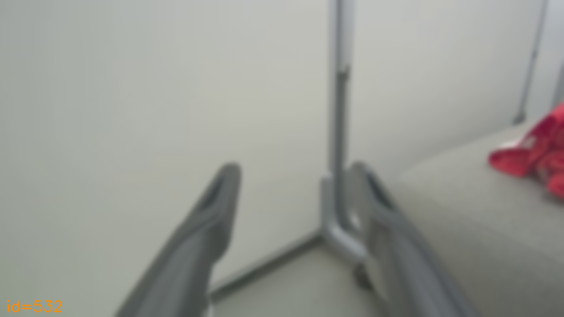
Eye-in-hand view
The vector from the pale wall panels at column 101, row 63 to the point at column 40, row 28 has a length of 79 mm.
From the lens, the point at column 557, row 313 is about 285 mm away.
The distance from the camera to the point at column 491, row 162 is 465 mm.
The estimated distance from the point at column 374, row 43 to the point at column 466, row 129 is 665 mm.
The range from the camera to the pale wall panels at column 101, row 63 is 432 mm.
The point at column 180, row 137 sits 526 mm from the camera.
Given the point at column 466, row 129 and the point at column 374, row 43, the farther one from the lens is the point at column 466, row 129.
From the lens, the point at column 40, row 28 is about 383 mm away.
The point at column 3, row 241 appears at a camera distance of 437 mm.
